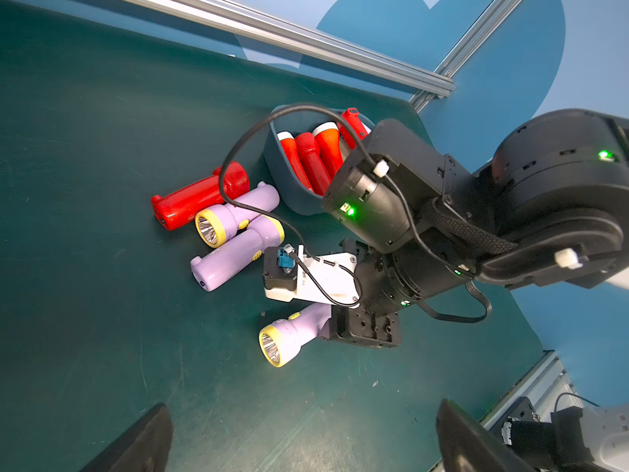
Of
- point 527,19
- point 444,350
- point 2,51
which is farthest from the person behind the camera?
point 527,19

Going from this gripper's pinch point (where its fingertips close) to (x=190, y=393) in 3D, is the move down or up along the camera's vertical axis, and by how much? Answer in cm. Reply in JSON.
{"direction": "down", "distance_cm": 9.7}

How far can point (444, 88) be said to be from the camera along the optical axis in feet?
2.642

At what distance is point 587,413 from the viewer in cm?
36.6

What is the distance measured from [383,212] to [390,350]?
29.9 cm

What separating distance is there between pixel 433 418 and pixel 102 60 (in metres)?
0.672

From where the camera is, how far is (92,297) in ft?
0.825

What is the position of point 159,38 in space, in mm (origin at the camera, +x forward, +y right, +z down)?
(422, -247, -293)

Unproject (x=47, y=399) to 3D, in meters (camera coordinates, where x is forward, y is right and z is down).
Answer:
(0.210, -0.228, 0.130)

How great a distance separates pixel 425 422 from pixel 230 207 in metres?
0.399

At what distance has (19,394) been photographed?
0.202 m

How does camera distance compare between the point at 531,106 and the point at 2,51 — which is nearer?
the point at 2,51

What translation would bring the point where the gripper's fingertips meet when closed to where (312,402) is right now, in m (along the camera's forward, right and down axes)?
(0.222, 0.000, 0.136)

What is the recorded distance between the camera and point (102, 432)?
0.713 feet

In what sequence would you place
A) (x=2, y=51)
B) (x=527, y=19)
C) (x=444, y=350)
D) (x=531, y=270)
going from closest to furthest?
(x=531, y=270), (x=2, y=51), (x=444, y=350), (x=527, y=19)

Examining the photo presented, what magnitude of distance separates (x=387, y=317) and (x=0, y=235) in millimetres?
377

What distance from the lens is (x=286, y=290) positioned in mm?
234

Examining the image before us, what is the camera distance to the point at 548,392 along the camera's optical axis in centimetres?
56.2

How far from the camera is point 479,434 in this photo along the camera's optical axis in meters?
0.072

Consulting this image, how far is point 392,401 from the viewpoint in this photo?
36.9cm

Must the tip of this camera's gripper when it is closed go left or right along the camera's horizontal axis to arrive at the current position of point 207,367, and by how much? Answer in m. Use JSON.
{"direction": "left", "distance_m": 0.112}

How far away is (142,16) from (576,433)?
0.863 metres

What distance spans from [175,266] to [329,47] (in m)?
0.516

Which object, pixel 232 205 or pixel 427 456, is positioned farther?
pixel 427 456

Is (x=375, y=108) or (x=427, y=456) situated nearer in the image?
(x=427, y=456)

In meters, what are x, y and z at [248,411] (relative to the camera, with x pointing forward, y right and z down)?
(0.278, -0.073, 0.179)

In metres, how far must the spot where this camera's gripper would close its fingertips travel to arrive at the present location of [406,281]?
0.140
